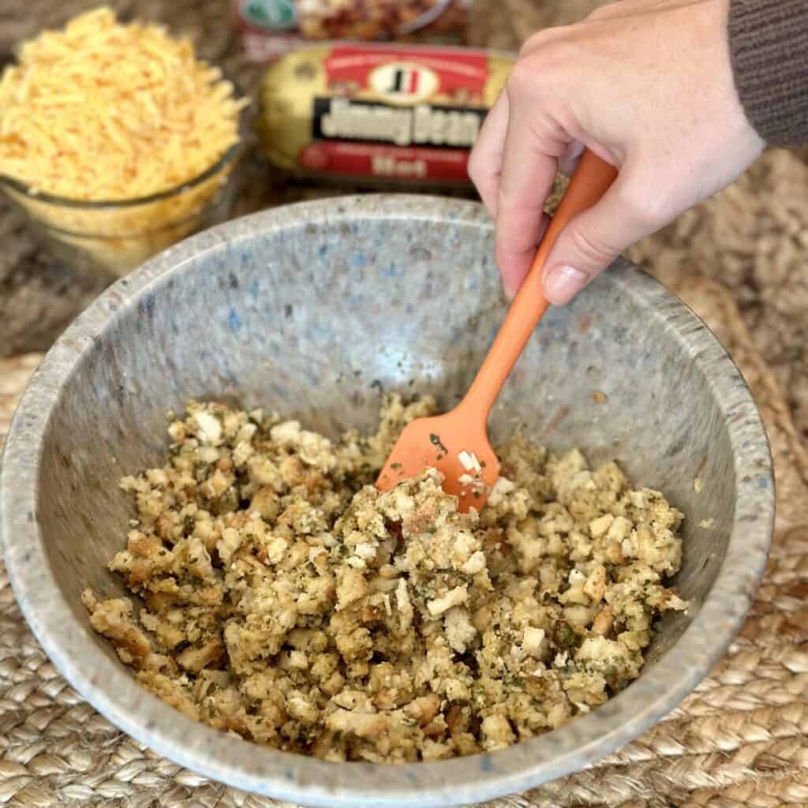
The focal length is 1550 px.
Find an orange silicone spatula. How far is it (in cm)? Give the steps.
Pixel: (470, 416)
Endpoints: (390, 489), (599, 159)
Size in pixels = sqrt((599 - 390)**2 + (489 - 159)**2) = 391 px
Physical size ~ 15.4 cm
Distance = focal length * physical size / size in pixels = 1550 * 15.4 / 391 = 61.0 cm
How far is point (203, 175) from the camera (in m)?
0.725
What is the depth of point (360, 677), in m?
0.551
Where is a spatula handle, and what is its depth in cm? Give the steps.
Pixel: (533, 289)
Endpoints: (476, 410), (598, 158)
Size in pixels = sqrt((598 - 476)**2 + (410 - 158)**2) = 280 px
Physical size ~ 10.8 cm
Distance = focal length * physical size / size in pixels = 1550 * 10.8 / 280 = 59.8 cm
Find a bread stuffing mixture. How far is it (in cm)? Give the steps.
Pixel: (382, 591)
Endpoints: (87, 591), (685, 607)
Size in pixels = sqrt((685 - 87)**2 + (607 - 591)**2) = 598 px
Physical size ~ 21.9 cm
Distance = focal length * physical size / size in pixels = 1550 * 21.9 / 598 = 56.8 cm
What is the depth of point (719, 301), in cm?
74.9
